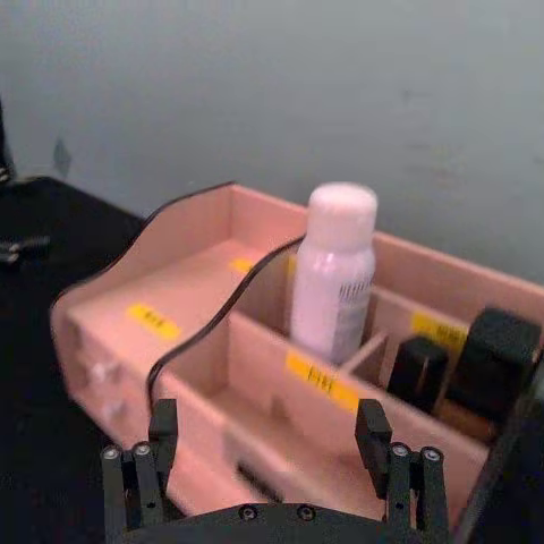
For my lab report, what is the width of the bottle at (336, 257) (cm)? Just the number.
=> 4
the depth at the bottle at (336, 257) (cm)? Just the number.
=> 23
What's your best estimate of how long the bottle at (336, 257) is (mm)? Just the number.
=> 99
